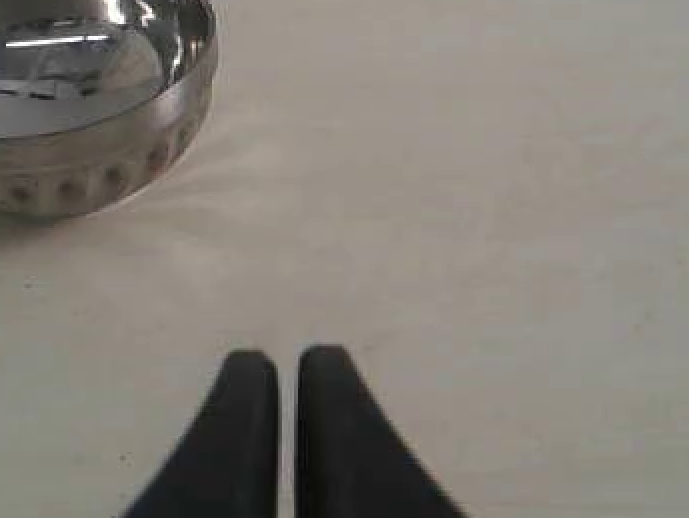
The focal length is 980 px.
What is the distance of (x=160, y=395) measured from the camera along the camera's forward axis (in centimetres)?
33.0

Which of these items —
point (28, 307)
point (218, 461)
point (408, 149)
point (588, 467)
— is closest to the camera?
point (218, 461)

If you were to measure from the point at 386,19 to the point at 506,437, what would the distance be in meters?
0.271

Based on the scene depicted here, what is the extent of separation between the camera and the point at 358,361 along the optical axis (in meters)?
0.338

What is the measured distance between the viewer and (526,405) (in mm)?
324

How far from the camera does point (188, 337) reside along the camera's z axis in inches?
13.71

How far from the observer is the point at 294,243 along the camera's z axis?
0.384 metres

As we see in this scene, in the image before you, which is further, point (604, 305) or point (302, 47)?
point (302, 47)

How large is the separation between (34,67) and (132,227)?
9.2 centimetres

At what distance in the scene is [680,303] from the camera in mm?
356

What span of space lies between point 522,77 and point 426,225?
11.9 cm

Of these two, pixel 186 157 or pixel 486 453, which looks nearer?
pixel 486 453

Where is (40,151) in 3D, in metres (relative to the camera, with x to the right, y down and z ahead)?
(-0.106, -0.038, 0.338)

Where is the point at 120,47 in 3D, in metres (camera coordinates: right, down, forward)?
(-0.099, -0.093, 0.425)

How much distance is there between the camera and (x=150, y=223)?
39.6cm

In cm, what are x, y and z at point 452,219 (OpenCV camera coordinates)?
(4.2, -1.6, 39.1)

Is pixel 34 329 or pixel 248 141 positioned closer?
pixel 34 329

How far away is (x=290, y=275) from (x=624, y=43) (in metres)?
0.227

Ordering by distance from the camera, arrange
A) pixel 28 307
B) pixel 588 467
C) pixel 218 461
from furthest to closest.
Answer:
pixel 28 307
pixel 588 467
pixel 218 461

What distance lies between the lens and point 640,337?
34.4cm

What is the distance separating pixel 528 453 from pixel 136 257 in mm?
164

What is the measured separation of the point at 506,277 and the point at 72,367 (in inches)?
6.21

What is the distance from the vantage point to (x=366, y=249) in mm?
380
